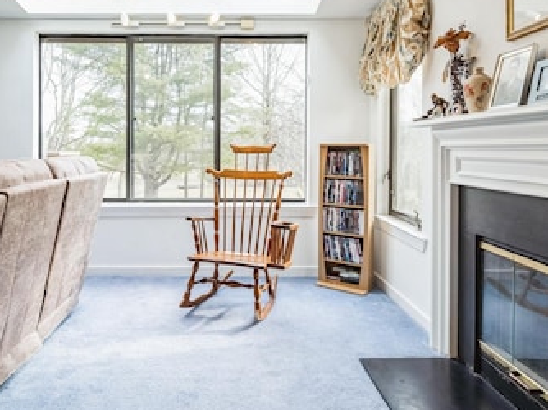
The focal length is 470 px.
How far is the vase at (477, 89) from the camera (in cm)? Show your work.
Edge pixels: (480, 66), (472, 112)
Actual size ~ 19.9 cm
Apparent size = sqrt((480 - 472)**2 + (112 - 66)**2) = 47 px
Depth = focal length * actual size / apparent size = 470 * 19.9 / 47 = 199.0 cm
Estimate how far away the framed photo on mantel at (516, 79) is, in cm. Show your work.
Edge pixels: (537, 44), (489, 107)
Actual size ~ 30.2 cm
Apparent size = sqrt((537 - 489)**2 + (107 - 44)**2) = 79 px
Depth = focal length * actual size / apparent size = 470 * 30.2 / 79 = 179.7 cm
